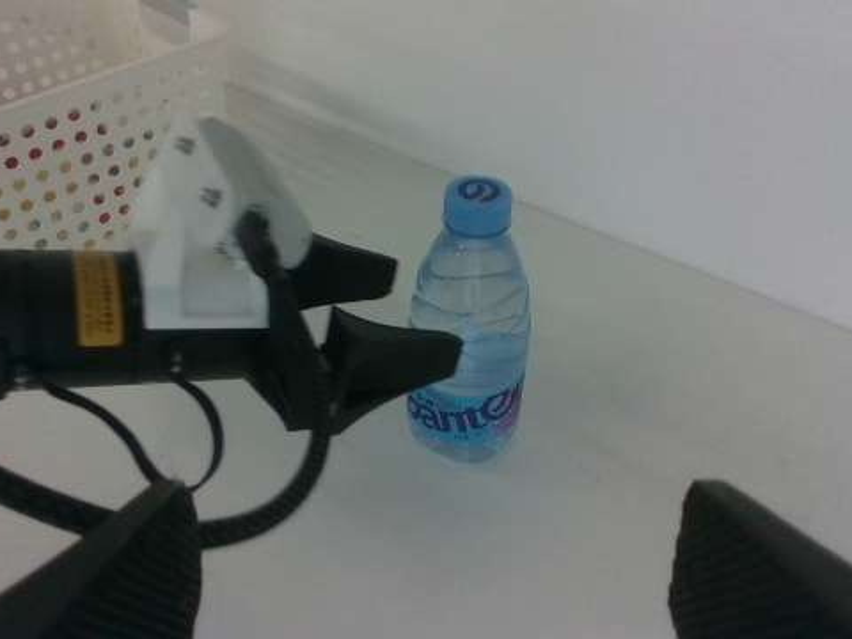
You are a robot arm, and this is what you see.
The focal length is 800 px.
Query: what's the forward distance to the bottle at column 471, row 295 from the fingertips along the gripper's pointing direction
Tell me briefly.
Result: 24.4 cm along the approach axis.
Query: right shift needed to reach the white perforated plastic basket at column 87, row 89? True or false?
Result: False.
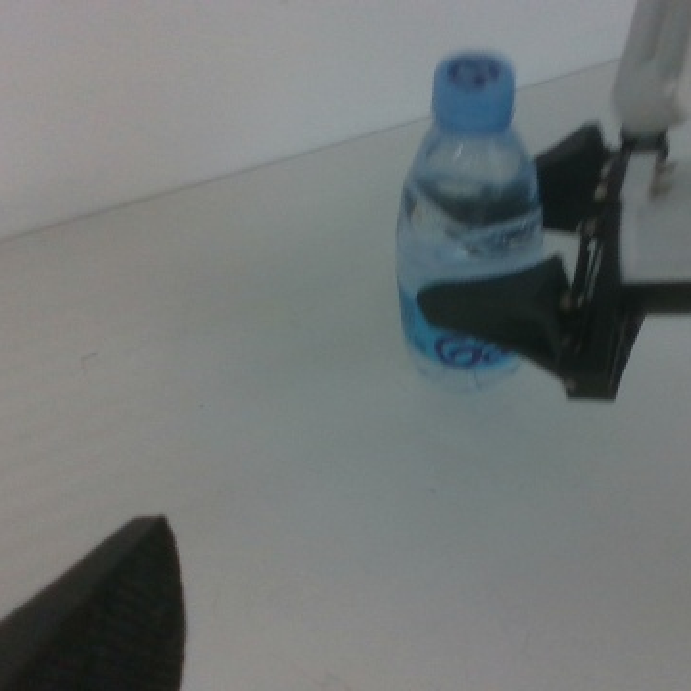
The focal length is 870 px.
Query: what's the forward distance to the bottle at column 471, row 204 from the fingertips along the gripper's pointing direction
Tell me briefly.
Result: 24.2 cm along the approach axis.
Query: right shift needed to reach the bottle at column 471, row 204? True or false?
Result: True.
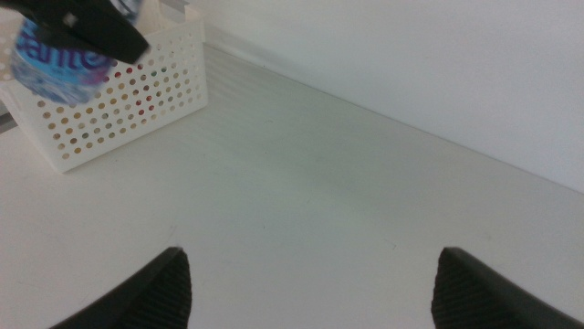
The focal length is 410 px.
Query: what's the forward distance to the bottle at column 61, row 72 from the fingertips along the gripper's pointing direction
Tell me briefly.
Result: 17.2 cm along the approach axis.
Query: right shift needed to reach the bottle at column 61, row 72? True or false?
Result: False.
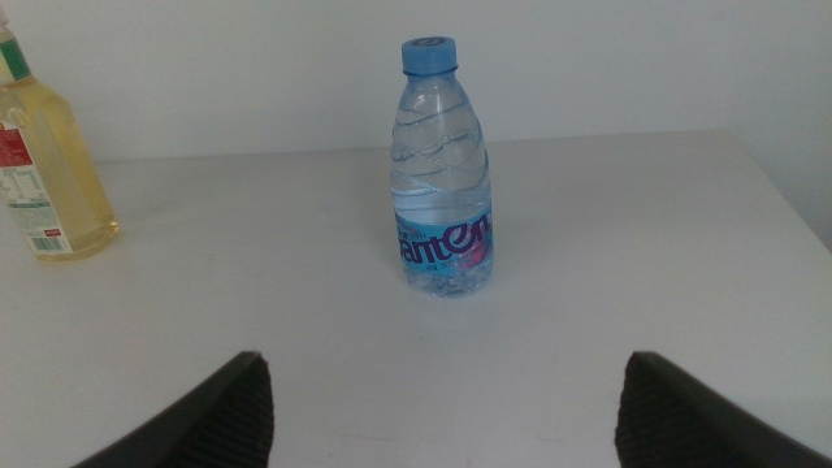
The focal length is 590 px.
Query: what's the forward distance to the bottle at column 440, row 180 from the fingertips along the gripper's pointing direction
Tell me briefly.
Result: 24.5 cm along the approach axis.
